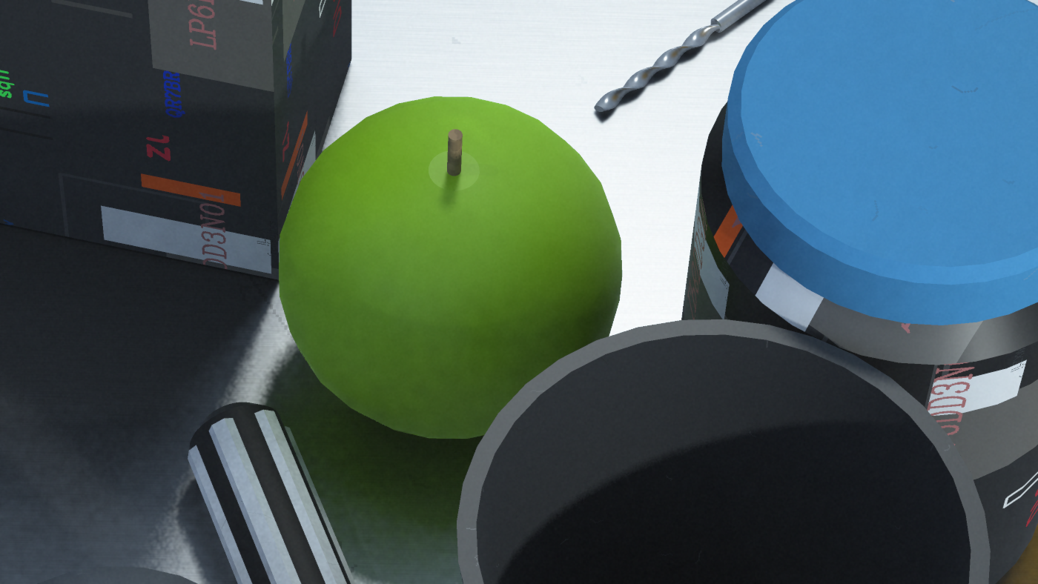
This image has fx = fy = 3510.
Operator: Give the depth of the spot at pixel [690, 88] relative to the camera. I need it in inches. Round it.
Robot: 28 inches.
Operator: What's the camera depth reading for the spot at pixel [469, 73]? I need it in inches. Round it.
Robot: 28 inches.
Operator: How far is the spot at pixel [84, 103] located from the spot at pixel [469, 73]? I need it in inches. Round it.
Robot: 4 inches.
